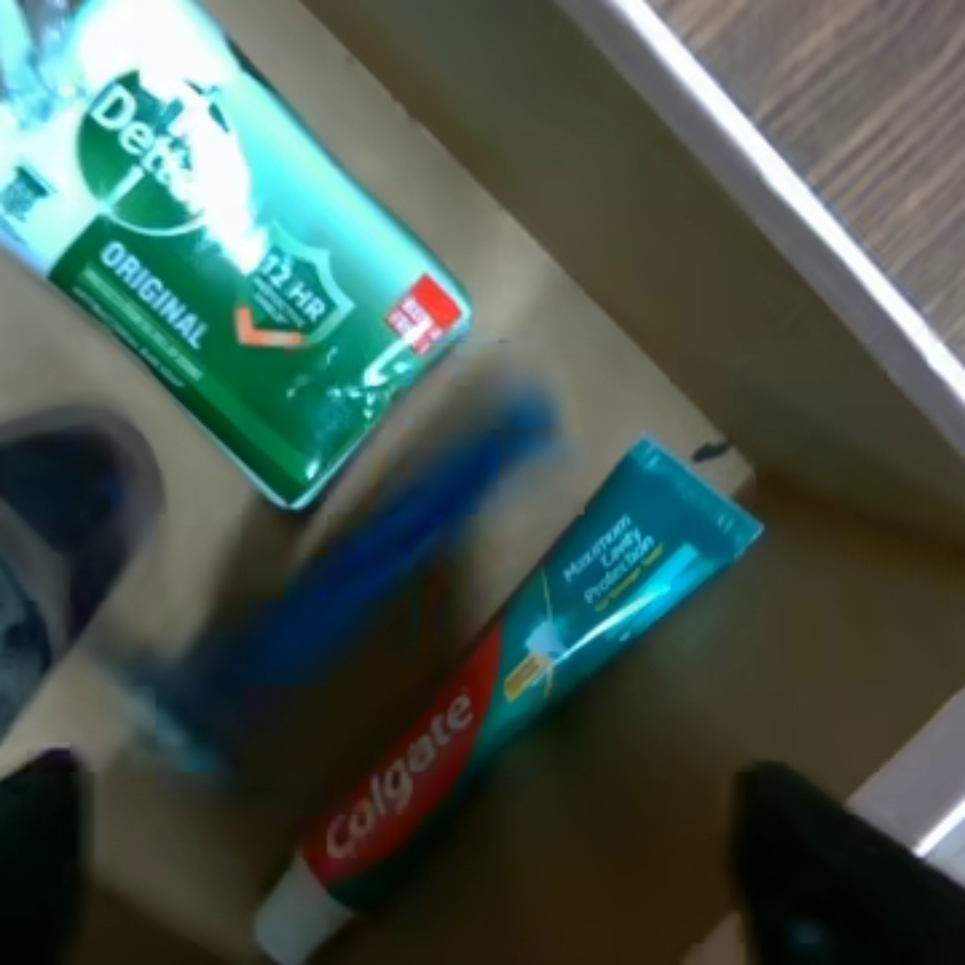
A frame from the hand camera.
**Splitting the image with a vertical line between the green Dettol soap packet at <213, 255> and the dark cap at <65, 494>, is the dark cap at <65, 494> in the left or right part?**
Left

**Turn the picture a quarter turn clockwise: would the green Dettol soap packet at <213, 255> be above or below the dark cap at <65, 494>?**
Below

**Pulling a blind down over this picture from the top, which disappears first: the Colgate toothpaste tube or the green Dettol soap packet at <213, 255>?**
The green Dettol soap packet

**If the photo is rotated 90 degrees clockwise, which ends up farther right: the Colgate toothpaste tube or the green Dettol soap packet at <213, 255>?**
The green Dettol soap packet

